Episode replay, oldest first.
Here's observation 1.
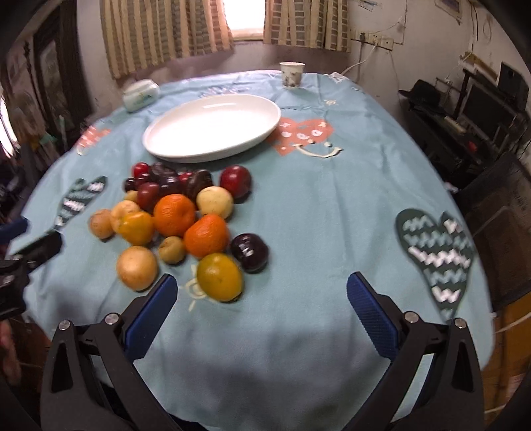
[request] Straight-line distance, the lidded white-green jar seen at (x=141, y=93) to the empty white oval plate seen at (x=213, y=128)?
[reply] 38.6 cm.
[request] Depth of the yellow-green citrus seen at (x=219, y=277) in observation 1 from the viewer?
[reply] 15.2 cm.
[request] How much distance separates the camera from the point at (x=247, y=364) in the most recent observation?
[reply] 12.8 cm.
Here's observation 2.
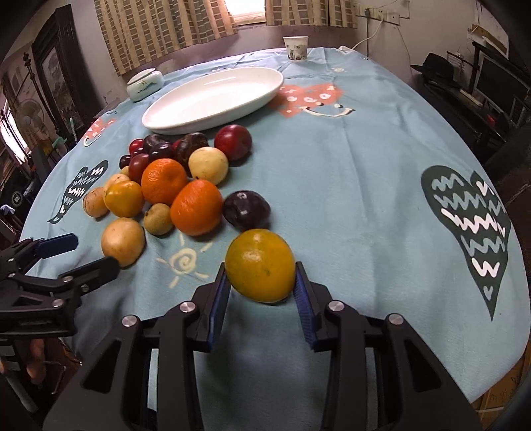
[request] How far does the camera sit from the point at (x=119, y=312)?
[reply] 12.3 cm.
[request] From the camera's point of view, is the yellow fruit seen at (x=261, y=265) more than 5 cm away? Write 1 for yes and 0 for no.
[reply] 1
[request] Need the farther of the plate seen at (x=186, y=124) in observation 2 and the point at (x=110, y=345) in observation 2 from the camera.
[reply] The plate seen at (x=186, y=124) in observation 2.
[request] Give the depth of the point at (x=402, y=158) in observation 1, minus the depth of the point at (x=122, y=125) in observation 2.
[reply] -10.6 cm.
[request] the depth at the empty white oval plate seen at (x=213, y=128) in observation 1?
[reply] 35.7 cm.
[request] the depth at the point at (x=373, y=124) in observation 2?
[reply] 21.7 cm.
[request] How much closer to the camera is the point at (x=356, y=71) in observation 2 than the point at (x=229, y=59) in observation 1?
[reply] 61.5 cm.
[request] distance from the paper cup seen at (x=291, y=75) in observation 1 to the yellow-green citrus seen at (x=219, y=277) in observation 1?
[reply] 57.4 cm.
